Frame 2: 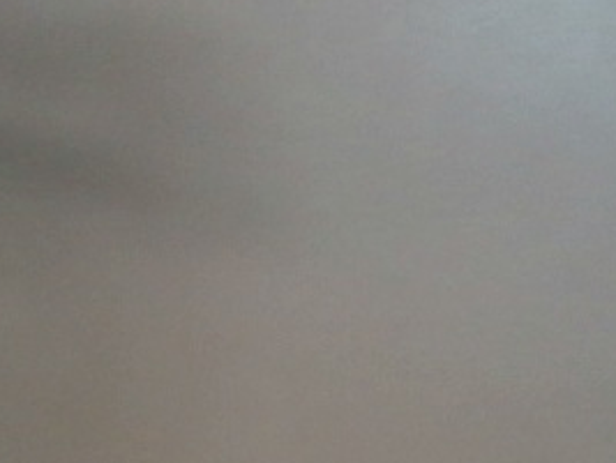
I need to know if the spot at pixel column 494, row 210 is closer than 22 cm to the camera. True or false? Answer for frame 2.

False.

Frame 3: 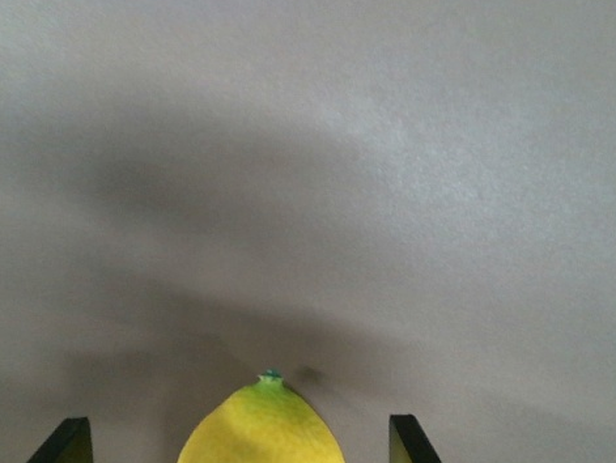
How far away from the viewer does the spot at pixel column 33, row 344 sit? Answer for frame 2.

The picture puts the spot at pixel column 33, row 344 at a depth of 54.9 cm.

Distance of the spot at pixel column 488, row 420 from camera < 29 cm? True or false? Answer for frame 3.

True.

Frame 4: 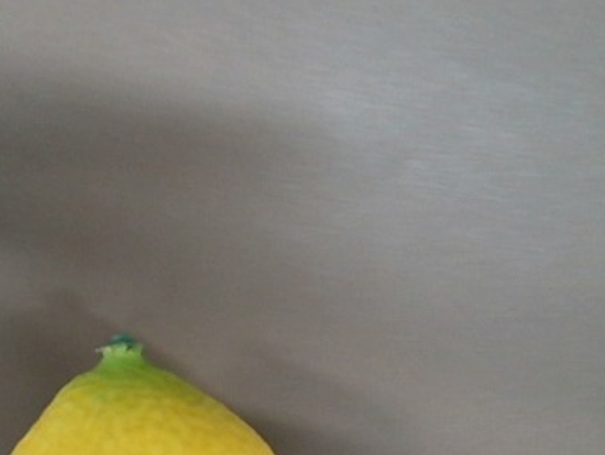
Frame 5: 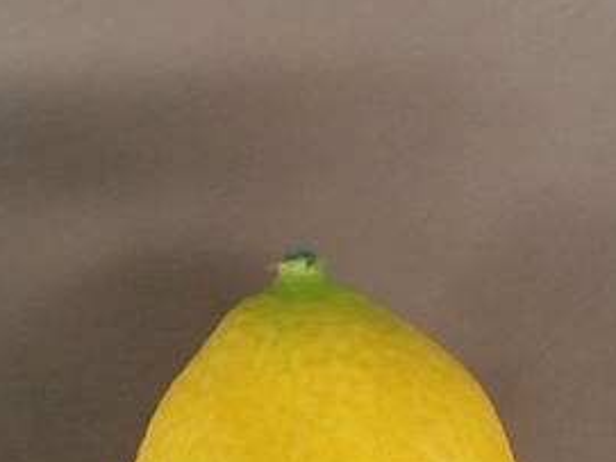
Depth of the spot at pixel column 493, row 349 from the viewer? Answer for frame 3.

Relative to the camera, the spot at pixel column 493, row 349 sits at a depth of 18.9 cm.

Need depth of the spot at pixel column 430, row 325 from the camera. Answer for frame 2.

The z-distance from the camera to the spot at pixel column 430, row 325 is 55.3 cm.

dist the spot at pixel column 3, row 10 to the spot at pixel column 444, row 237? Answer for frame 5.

Straight-line distance, the spot at pixel column 3, row 10 to the spot at pixel column 444, row 237: 12.0 cm.

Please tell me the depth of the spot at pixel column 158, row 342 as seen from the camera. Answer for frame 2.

Looking through the camera, the spot at pixel column 158, row 342 is about 55.1 cm away.

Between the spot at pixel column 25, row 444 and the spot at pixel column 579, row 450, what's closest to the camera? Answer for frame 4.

Looking at the spot at pixel column 25, row 444 and the spot at pixel column 579, row 450, what sits nearer the lens is the spot at pixel column 25, row 444.

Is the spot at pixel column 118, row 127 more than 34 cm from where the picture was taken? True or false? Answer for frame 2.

True.

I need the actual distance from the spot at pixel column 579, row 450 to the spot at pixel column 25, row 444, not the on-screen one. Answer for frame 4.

The spot at pixel column 25, row 444 lies at a distance from the spot at pixel column 579, row 450 of about 13.6 cm.

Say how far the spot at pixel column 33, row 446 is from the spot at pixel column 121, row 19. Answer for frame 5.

As the crow flies, the spot at pixel column 33, row 446 to the spot at pixel column 121, row 19 is 11.7 cm.

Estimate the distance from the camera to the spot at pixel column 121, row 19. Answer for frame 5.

The spot at pixel column 121, row 19 lies at roughly 21.4 cm from the camera.

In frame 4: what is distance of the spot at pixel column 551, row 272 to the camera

From where the picture was taken, the spot at pixel column 551, row 272 is about 18.1 cm away.

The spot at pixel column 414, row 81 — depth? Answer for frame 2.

The z-distance from the camera to the spot at pixel column 414, row 81 is 51.4 cm.

